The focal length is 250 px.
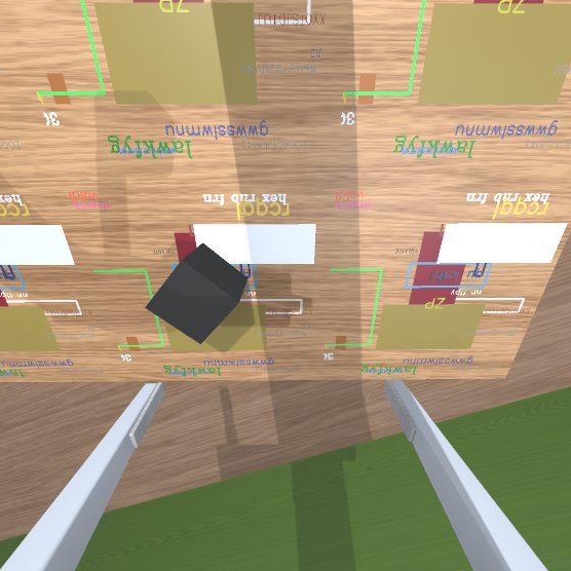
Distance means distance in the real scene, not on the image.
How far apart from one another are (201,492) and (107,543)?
231 mm

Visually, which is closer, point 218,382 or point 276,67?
point 276,67

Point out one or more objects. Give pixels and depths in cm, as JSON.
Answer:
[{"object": "block", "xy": [198, 294], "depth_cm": 13.5}]

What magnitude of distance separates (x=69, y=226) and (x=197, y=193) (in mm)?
85

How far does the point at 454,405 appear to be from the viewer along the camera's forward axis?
0.727 feet

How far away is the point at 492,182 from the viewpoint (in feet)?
0.49

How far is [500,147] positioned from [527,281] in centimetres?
9.5

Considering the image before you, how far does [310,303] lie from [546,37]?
183 mm

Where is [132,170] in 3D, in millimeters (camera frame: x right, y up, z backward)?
(-88, 66, -144)

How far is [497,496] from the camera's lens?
0.39 metres

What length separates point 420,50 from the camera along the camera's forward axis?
0.12 m

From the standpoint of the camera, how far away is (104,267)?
167 mm

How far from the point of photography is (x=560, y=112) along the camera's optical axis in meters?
0.14

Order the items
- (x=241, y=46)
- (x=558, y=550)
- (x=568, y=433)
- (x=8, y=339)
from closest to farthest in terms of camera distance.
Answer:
(x=241, y=46), (x=8, y=339), (x=558, y=550), (x=568, y=433)

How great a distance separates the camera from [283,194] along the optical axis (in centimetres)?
15.0

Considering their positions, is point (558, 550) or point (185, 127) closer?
point (185, 127)

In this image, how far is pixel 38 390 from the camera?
21.1 centimetres

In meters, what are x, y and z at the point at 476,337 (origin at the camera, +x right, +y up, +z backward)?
(0.146, -0.040, -0.192)
